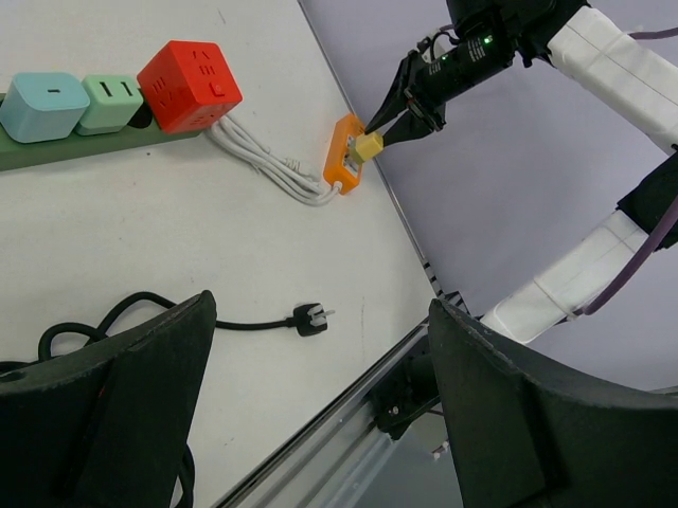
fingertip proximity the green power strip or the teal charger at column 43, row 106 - The teal charger
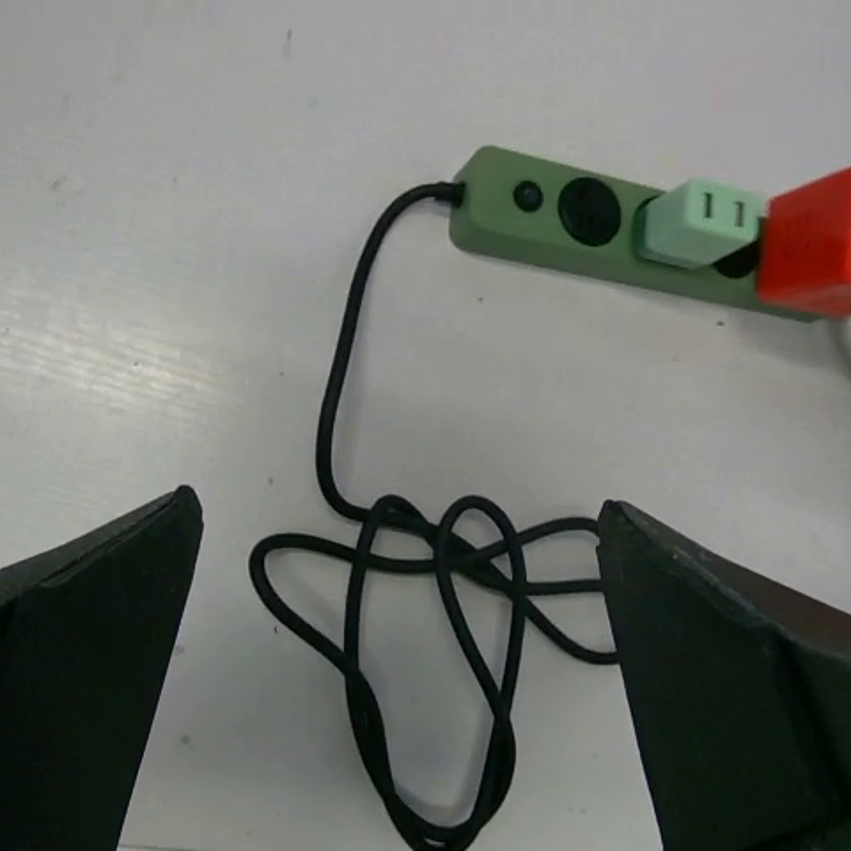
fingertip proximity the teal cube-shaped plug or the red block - The teal cube-shaped plug
